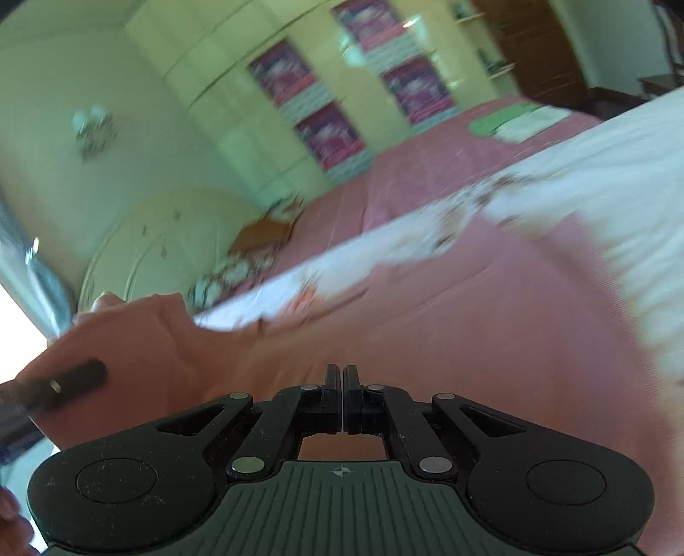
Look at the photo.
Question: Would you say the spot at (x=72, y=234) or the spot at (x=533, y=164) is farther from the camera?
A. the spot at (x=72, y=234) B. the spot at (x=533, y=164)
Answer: A. the spot at (x=72, y=234)

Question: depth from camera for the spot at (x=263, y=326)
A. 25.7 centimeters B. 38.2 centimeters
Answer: B. 38.2 centimeters

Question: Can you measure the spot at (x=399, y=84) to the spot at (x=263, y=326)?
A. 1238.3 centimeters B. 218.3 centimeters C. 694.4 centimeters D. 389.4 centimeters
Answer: B. 218.3 centimeters

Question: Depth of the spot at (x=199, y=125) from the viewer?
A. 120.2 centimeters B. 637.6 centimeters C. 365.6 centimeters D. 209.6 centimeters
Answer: D. 209.6 centimeters

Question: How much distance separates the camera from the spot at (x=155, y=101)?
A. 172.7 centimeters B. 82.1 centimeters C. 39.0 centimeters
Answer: A. 172.7 centimeters

